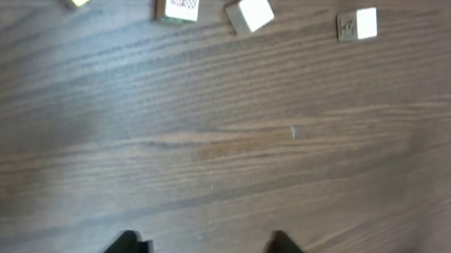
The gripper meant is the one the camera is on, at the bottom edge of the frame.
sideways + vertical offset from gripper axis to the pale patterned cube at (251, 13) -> 53mm right, then 31mm up
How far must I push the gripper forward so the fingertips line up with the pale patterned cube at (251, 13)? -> 265mm
